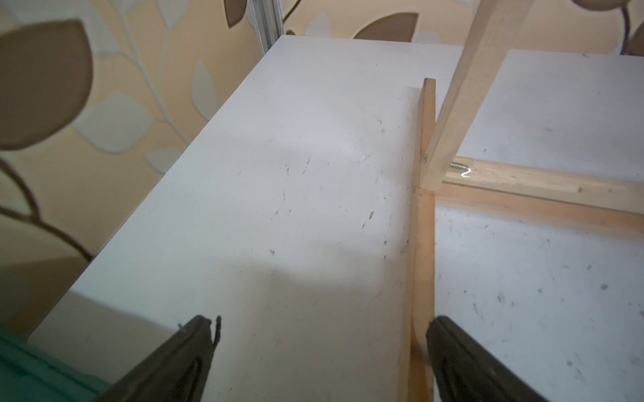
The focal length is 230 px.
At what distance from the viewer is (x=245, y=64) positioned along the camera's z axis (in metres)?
0.355

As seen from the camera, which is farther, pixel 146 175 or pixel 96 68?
pixel 146 175

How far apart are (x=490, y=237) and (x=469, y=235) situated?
0.048 ft

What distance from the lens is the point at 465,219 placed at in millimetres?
174

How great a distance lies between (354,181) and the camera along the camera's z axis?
0.202 m

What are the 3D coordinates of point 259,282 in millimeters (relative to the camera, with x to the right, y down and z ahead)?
(-44, 54, 159)

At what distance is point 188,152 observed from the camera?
24.6 centimetres

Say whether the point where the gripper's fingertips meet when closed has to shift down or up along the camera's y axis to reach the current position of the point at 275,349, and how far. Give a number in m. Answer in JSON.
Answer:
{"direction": "down", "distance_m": 0.034}

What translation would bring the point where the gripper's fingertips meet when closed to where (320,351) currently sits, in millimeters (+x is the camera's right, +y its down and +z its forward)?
(-1, 34, 39)

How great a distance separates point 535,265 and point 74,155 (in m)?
0.359

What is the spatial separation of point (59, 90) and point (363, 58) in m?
0.325

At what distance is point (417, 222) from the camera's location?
153 mm

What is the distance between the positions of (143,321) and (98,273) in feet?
0.200

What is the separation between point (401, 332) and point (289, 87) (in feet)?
0.937

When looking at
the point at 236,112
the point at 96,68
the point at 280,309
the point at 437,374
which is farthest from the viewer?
the point at 236,112

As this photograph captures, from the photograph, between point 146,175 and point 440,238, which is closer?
point 440,238

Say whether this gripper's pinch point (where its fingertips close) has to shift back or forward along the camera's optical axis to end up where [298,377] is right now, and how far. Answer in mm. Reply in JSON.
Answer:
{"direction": "forward", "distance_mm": 33}

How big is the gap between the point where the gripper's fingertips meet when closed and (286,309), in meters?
0.060

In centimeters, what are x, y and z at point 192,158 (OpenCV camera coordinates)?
(-13.6, -4.1, 23.8)

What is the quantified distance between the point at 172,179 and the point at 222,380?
17.6 centimetres

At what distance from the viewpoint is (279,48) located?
370mm

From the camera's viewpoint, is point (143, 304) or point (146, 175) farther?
point (146, 175)

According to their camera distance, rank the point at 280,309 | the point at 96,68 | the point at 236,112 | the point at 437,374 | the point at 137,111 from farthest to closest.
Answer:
the point at 236,112, the point at 137,111, the point at 96,68, the point at 280,309, the point at 437,374

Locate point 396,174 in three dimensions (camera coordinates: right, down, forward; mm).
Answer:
(68, -22, 202)

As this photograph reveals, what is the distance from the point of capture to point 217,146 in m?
0.246

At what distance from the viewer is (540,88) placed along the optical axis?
0.257 meters

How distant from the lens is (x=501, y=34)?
0.088m
